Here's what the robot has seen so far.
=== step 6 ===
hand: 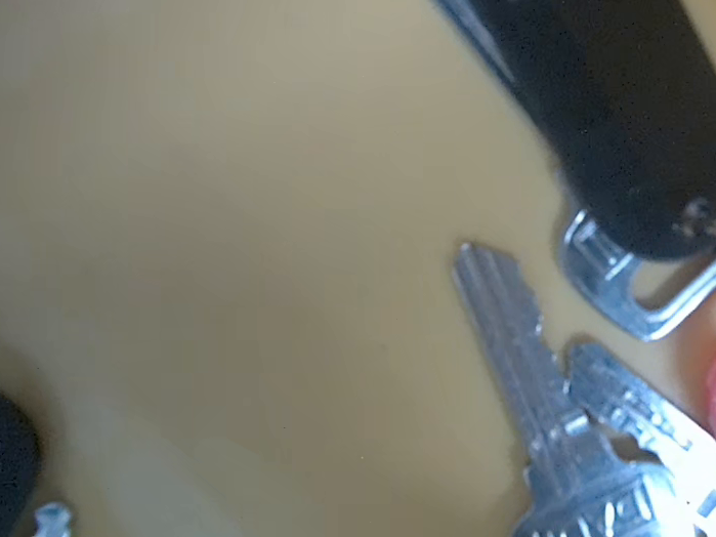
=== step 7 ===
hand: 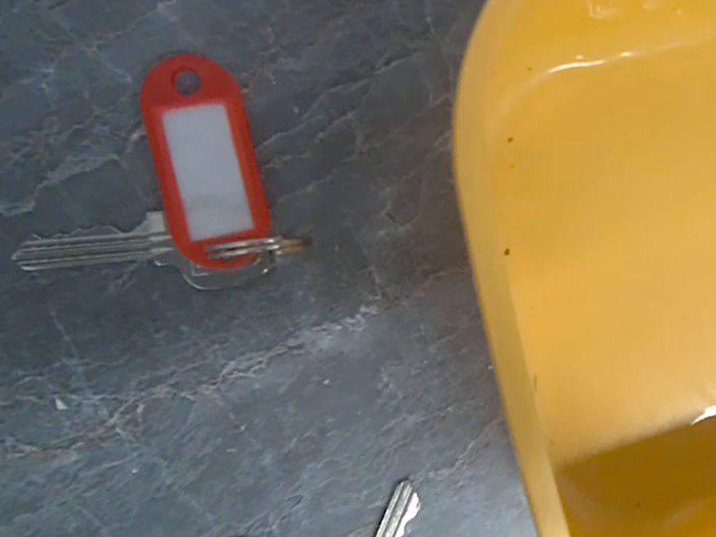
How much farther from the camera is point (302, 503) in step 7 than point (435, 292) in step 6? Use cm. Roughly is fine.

10 cm.

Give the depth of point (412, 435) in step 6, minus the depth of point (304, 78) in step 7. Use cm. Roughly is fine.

-10 cm.

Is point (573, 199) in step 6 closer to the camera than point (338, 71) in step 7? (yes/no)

Yes.

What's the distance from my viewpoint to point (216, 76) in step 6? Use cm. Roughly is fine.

9 cm.

